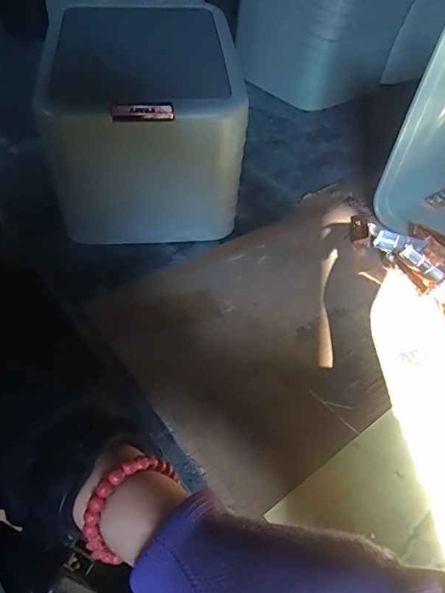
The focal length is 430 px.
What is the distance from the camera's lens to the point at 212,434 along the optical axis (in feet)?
1.21

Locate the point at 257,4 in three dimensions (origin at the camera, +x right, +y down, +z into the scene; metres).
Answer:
(0.063, -0.529, 0.839)

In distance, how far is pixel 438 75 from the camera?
497 mm

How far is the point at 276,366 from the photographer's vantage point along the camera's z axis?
42.0 centimetres

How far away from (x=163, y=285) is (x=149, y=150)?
0.14m

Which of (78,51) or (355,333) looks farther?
(78,51)

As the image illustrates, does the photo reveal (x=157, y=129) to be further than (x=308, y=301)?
No

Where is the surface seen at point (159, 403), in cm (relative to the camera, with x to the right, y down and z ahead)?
(-5.7, 9.7, 38.2)

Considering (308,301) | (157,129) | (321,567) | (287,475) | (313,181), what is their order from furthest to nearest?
1. (313,181)
2. (308,301)
3. (157,129)
4. (287,475)
5. (321,567)

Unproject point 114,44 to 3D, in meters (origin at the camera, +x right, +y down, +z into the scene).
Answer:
(-0.135, -0.313, 0.563)

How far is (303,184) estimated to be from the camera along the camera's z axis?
0.67 m

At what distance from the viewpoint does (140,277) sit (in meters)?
0.49

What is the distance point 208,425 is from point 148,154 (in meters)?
0.28

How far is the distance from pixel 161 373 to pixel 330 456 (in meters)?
0.17

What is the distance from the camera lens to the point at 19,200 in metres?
0.56

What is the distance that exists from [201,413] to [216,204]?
0.838ft

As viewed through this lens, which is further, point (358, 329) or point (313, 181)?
point (313, 181)

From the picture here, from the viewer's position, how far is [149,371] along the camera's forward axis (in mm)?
404

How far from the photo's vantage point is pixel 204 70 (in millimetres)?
637

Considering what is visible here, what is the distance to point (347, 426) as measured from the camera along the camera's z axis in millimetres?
378

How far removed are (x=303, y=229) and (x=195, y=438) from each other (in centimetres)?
33.2

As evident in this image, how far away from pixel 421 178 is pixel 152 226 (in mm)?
370

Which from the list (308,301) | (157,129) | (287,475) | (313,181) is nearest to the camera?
(287,475)
